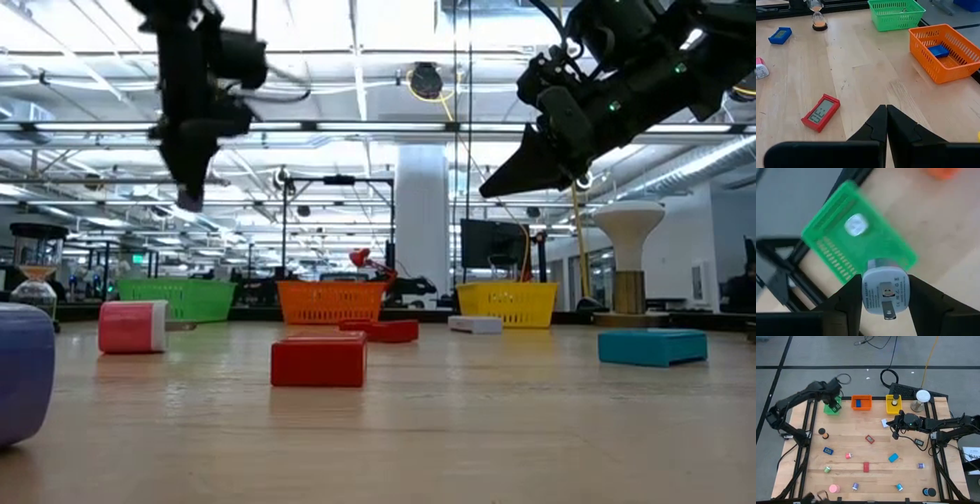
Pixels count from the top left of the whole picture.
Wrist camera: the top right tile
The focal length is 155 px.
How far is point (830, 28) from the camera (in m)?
0.469
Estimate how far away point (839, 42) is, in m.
0.421
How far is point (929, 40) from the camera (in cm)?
39.6
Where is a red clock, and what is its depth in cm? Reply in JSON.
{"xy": [819, 112], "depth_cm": 25.8}
